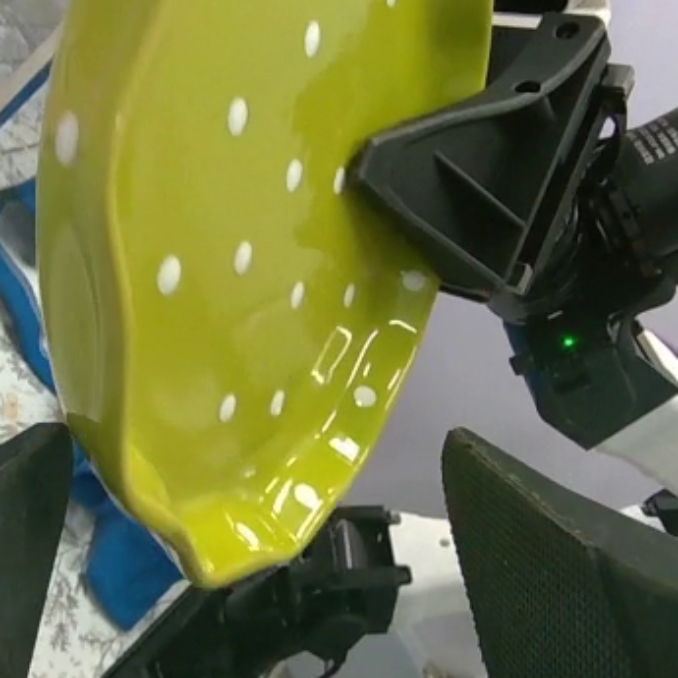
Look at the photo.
Which way does the blue garment at (130, 570) travel if it's shoved outward, away from the photo's middle, right or left?
left
Suppose a half-photo thumbnail must include the part of the blue garment at (130, 570). Which half, right or left, should it show?
left
